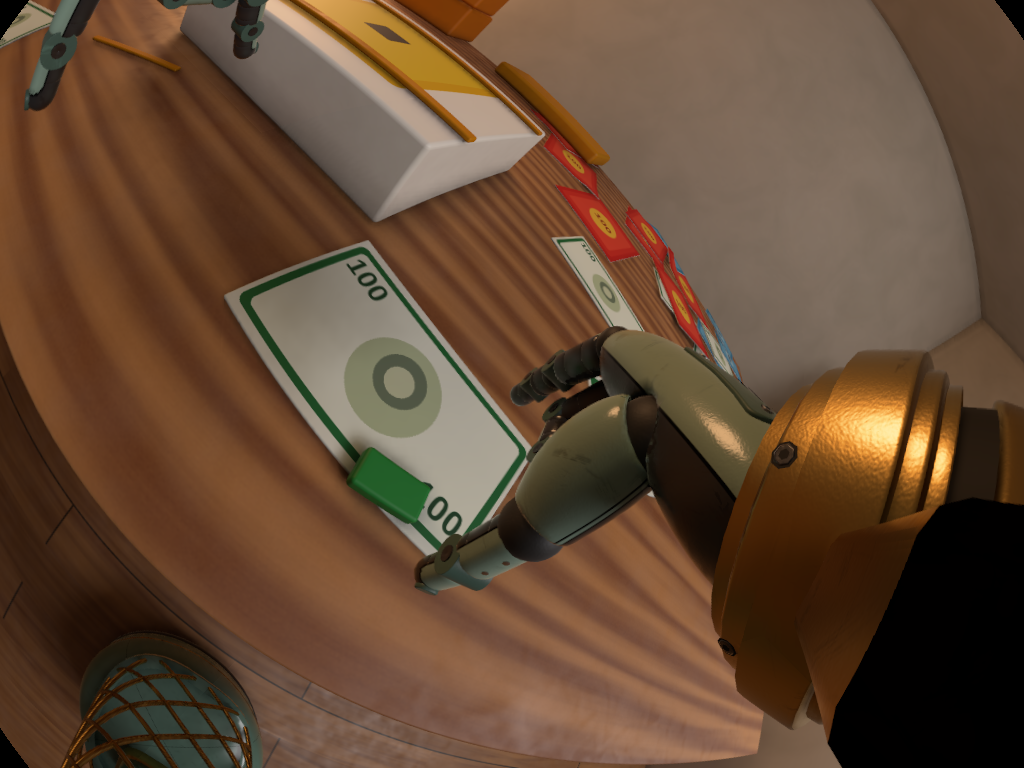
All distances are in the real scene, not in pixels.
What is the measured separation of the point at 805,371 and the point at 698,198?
1.26 meters

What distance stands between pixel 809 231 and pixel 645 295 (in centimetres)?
150.1

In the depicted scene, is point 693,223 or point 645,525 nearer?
point 645,525

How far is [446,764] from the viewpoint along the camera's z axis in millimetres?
652

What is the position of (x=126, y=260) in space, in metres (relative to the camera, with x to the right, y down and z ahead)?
(-0.229, -0.073, 0.126)

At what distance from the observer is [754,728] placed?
395mm

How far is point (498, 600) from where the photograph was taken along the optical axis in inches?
8.65

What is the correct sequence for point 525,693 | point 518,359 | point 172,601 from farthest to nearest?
point 172,601
point 518,359
point 525,693

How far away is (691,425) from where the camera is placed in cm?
6.3

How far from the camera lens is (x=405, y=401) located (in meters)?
0.24

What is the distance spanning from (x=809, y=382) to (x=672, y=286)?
1.69 m

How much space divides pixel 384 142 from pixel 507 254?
20.4 centimetres

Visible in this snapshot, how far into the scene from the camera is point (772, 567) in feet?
0.10

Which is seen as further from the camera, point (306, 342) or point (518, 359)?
point (518, 359)

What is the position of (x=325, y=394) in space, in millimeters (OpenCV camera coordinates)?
(-109, 6, 198)

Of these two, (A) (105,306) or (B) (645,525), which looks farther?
(B) (645,525)

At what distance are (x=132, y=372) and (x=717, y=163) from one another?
2.00 metres

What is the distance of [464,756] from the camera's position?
0.70 metres

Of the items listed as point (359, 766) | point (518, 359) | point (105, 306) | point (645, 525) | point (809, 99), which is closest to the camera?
point (105, 306)

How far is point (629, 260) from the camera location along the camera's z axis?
30.28 inches

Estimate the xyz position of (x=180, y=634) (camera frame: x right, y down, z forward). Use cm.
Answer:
(-71.9, 54.4, 44.0)

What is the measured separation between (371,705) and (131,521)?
151 mm

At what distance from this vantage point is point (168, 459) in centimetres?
12.3
